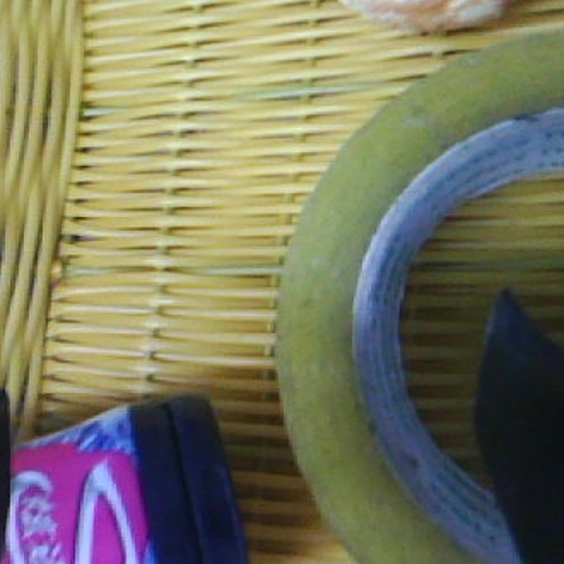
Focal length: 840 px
Q1. Is the small printed container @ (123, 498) higher or lower than the gripper's aim point in the wrist camera, and by what distance?
A1. Around 47 mm down, I think.

Q2. How far does the basket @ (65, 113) sit to either side of the jaws?
A2. Should be 48 mm left.

Q3. Lateral offset, tool tip to the small printed container?
A3. I'd say 21 mm left.

Q4. How far must I push the gripper forward so the fingertips line up with the small printed container?
A4. 32 mm more.

